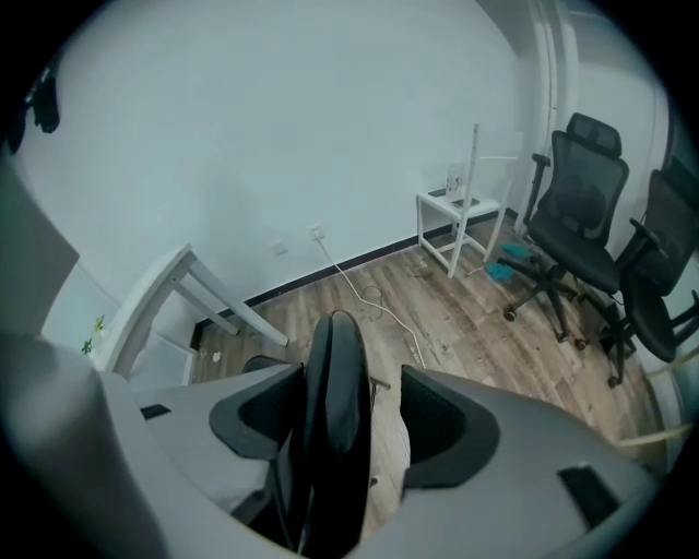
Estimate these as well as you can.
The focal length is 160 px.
From where the picture was taken, the spot at pixel (x=397, y=319) is about 89.9 centimetres away.
Comparing the spot at pixel (x=462, y=222) with the spot at pixel (x=237, y=256), the nearer to the camera is the spot at pixel (x=462, y=222).
Taking depth into account, the spot at pixel (x=462, y=222) and the spot at pixel (x=424, y=363) are 71.7 centimetres apart.
As for the spot at pixel (x=424, y=363) and the spot at pixel (x=299, y=355), the farther away is the spot at pixel (x=299, y=355).
The spot at pixel (x=463, y=171) appears at a camera distance of 70.3 centimetres.
Relative to the camera, the spot at pixel (x=462, y=339) sits at a depth of 73.3 centimetres.
